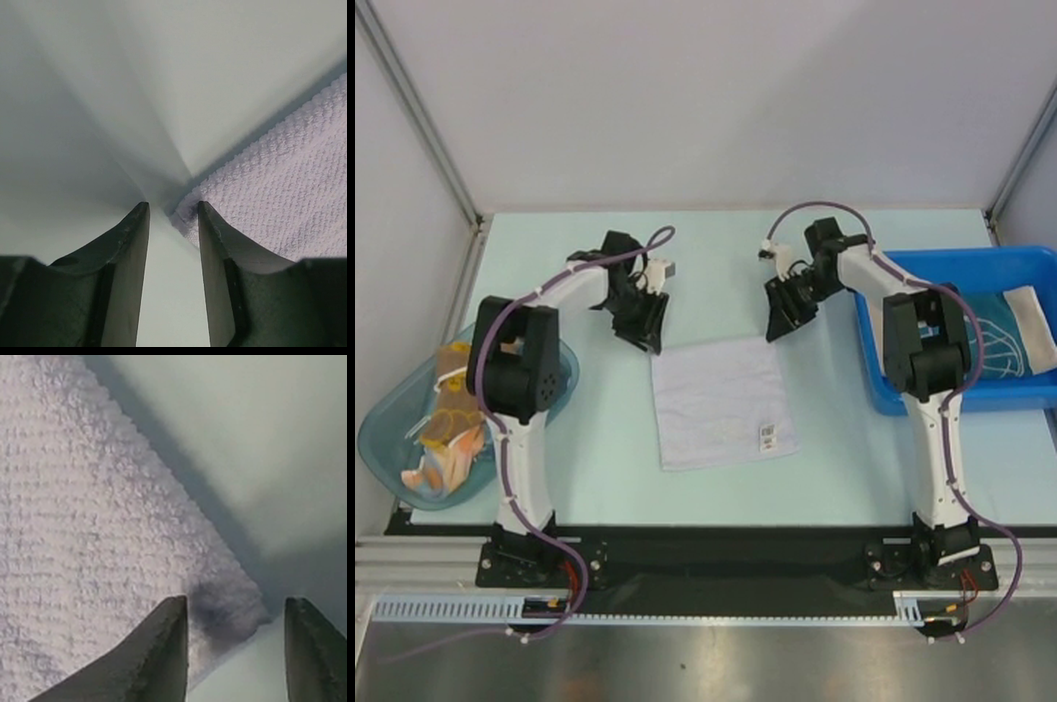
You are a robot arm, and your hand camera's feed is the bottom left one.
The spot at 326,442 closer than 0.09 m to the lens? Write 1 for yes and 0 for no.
0
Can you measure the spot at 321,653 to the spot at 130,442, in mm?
82 mm.
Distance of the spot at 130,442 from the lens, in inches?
6.5 in.
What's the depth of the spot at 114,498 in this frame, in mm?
170 mm.
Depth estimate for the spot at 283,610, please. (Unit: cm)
15.3 cm.
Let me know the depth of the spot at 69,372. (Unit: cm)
16.9 cm.
